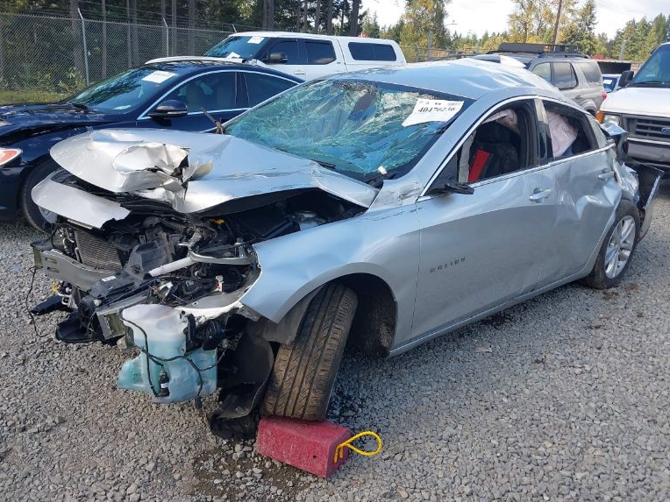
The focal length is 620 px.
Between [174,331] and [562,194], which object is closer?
[174,331]

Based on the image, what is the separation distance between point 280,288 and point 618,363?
8.34 feet

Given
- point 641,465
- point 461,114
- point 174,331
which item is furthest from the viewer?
point 461,114

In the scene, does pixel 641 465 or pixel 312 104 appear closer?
pixel 641 465

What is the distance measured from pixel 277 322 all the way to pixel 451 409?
125 centimetres

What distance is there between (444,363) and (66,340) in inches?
86.1

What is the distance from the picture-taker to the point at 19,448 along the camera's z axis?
2859 mm

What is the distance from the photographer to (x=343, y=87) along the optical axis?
4259mm

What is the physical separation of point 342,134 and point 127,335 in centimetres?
185

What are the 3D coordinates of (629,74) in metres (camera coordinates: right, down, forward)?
(4.65, -2.79, 9.84)

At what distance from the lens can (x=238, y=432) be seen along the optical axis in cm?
294

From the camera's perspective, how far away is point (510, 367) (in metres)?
3.87

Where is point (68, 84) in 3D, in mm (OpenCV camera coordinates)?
(-7535, -4715, 17373)

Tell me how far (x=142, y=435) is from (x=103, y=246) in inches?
38.8

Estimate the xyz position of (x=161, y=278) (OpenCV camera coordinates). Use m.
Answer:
(-0.80, 0.13, 2.83)

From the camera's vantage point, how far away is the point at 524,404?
11.4 ft

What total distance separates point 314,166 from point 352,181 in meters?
0.22

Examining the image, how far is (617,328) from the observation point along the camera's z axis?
178 inches

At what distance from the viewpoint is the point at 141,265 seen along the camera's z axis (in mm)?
2982

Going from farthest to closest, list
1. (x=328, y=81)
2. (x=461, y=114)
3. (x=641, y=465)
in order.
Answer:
1. (x=328, y=81)
2. (x=461, y=114)
3. (x=641, y=465)

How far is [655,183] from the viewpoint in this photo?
5831mm

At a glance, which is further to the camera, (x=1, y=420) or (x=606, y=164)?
(x=606, y=164)

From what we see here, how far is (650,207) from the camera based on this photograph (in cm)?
566
